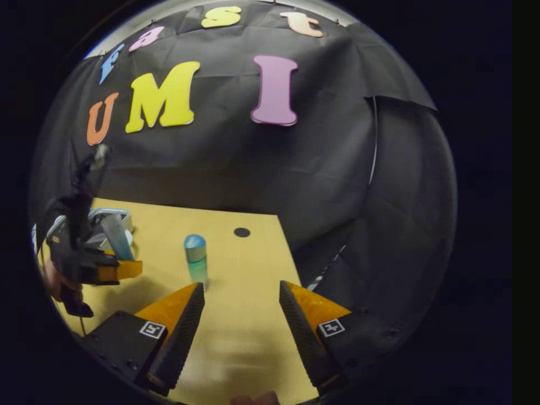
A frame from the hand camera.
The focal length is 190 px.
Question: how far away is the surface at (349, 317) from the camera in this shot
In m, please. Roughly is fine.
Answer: I'd say 0.07 metres.

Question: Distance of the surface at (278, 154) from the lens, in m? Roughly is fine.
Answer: It's roughly 0.69 metres from the lens.

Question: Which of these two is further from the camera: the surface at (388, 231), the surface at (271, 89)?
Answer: The surface at (388, 231) is deeper.

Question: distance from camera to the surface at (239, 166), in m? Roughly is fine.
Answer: 0.69 metres or so.

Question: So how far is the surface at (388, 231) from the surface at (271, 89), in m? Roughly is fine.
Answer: That's roughly 0.78 metres.

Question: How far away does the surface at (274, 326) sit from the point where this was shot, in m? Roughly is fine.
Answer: The camera is 0.29 metres from the surface at (274, 326).

